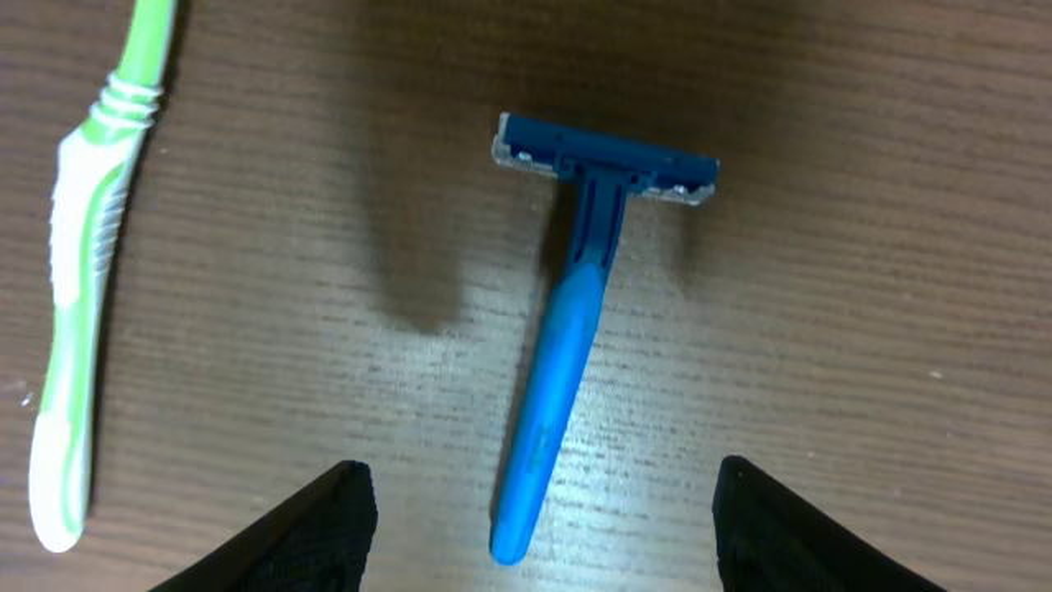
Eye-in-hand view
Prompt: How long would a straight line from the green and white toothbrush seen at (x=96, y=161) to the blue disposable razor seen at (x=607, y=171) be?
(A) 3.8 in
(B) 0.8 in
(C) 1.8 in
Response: A

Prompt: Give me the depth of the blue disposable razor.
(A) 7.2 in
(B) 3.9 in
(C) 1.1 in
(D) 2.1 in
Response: B

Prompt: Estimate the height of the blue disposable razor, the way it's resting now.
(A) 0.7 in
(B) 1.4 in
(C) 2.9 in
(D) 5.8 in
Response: A

